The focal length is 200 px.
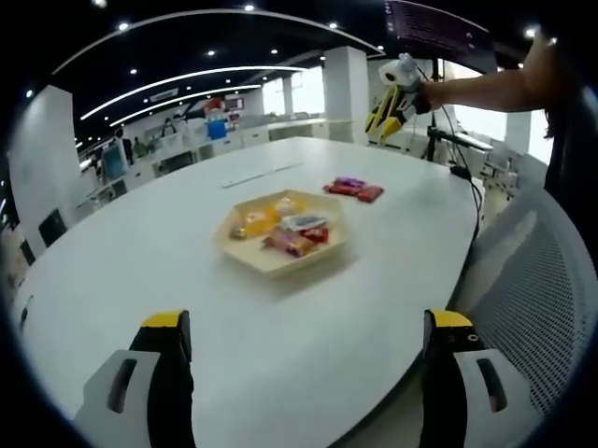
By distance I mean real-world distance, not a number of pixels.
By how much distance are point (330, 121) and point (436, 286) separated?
3.516 metres

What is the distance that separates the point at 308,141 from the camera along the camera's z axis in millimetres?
1107

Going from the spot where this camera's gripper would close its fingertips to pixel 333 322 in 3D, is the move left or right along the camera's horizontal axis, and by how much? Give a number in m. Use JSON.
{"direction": "right", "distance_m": 0.030}

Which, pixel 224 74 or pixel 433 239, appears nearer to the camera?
pixel 433 239

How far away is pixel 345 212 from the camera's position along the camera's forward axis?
1.218 feet

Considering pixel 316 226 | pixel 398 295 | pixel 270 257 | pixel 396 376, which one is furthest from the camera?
pixel 316 226

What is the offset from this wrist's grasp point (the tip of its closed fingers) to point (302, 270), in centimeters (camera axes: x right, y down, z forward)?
(-0.2, 0.5, 12.7)

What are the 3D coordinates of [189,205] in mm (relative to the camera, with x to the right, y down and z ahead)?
(-310, -58, 458)

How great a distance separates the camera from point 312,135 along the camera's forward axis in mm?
2942

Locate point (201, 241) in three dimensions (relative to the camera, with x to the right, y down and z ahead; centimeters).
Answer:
(-18.7, 2.4, 31.9)

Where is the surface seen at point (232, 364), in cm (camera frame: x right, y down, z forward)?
(-7.0, 13.0, 14.5)

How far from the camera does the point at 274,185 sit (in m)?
0.518

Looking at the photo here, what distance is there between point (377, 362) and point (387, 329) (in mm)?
38

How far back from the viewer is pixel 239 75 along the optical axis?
14.989 feet

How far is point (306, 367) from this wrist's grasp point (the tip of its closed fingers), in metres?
0.078

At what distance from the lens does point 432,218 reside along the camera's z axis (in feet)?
1.093

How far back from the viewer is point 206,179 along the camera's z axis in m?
0.637

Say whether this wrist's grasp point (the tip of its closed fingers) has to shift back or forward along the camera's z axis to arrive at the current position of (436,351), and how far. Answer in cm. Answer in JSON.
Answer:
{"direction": "back", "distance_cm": 6.6}

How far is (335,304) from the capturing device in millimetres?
203

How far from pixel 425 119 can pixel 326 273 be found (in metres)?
4.508

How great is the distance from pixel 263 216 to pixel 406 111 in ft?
1.130

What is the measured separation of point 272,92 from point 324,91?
1.839m

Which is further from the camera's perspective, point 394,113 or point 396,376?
point 394,113

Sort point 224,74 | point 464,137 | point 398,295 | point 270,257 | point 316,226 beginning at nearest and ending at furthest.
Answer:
point 398,295 < point 270,257 < point 316,226 < point 464,137 < point 224,74

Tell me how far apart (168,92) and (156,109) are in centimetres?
75.9

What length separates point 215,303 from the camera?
20.8 cm

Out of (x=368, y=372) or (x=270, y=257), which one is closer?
(x=368, y=372)
